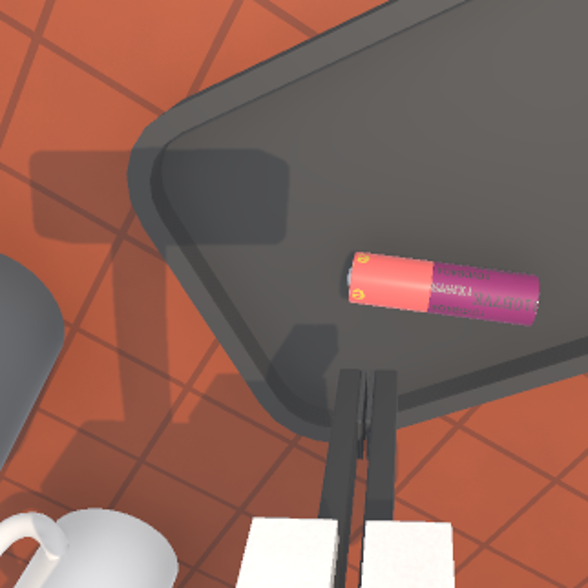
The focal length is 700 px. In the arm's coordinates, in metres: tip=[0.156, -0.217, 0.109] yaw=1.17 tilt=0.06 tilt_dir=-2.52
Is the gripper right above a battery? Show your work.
Battery: pixel (444, 289)
Going straight down, the gripper lands at: (393, 245)
Gap right in the picture ≈ 0.019 m
Gap up in the picture ≈ -0.008 m
Picture right, in the arm's axes = (cos(yaw), sin(yaw)) = (cos(1.17), sin(1.17)) = (0.390, 0.921)
Picture up, in the arm's axes = (-sin(yaw), cos(yaw)) = (-0.921, 0.390)
Move = gap right × picture right + gap up × picture up = 0.019 × (0.390, 0.921) + (-0.008) × (-0.921, 0.390) = (0.015, 0.014) m
New position = tip + move = (0.156, -0.217) + (0.015, 0.014) = (0.171, -0.203) m
Length of the move = √(0.015² + 0.014²) = 0.021 m
Lined up (within 0.02 m)? 0.021 ≥ 0.02, so no
